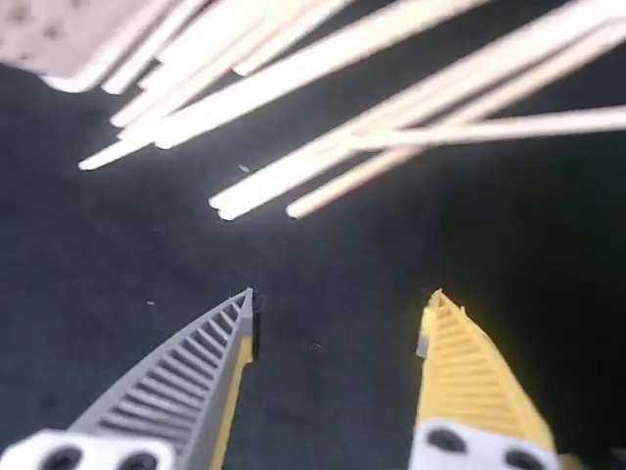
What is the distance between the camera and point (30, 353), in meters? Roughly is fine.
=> It's about 0.24 m away.
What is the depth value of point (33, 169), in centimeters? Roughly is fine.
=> It's 24 cm away.
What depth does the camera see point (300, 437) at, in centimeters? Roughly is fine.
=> Somewhere near 20 cm.
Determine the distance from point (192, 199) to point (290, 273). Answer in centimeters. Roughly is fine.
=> About 6 cm, straight-line.
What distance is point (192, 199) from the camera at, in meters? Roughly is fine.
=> The depth is 0.21 m.
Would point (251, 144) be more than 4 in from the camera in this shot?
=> yes
